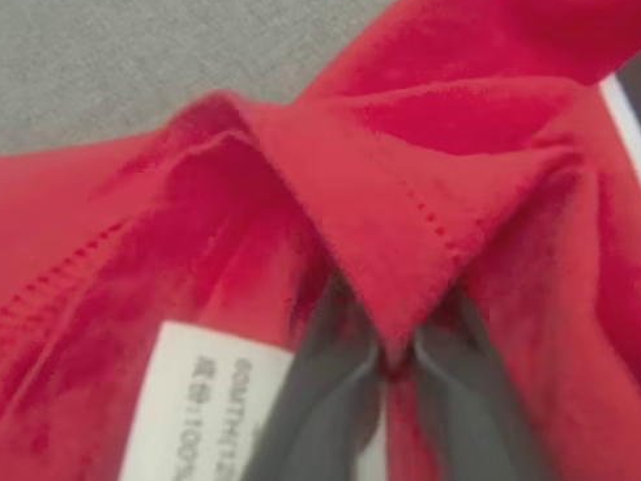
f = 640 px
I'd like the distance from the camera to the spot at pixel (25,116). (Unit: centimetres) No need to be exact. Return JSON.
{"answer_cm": 16}
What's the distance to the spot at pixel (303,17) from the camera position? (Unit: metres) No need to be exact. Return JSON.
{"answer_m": 0.15}
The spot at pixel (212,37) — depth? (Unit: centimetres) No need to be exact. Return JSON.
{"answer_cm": 16}
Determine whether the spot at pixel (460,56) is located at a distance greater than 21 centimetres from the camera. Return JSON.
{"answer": false}
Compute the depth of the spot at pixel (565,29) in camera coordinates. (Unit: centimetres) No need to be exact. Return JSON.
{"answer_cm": 11}
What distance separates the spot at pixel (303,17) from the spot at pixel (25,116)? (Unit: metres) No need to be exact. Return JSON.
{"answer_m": 0.07}
